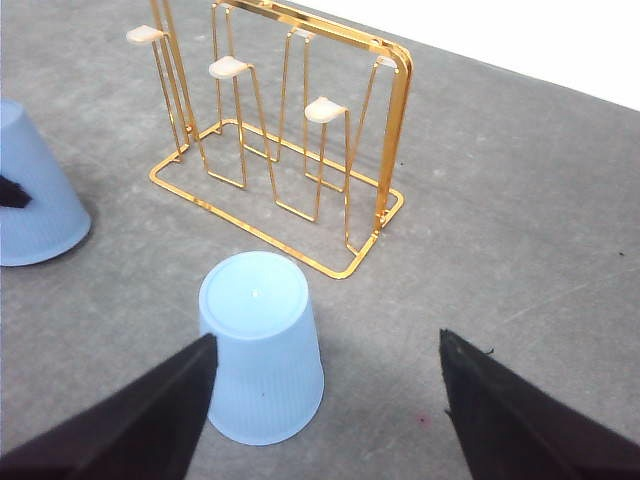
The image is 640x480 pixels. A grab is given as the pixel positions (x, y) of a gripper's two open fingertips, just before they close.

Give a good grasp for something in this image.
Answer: [[184, 342], [330, 326]]

